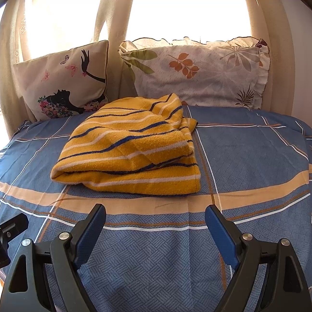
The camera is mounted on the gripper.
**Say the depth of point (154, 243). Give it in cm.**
About 12.2 centimetres from the camera.

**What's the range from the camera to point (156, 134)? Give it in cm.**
16.2 centimetres, roughly.

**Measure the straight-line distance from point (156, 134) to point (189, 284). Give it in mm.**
Around 153 millimetres, point to point.

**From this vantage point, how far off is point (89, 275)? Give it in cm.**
That's 8.9 centimetres.

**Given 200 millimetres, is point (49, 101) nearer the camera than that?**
no

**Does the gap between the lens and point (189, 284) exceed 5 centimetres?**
yes

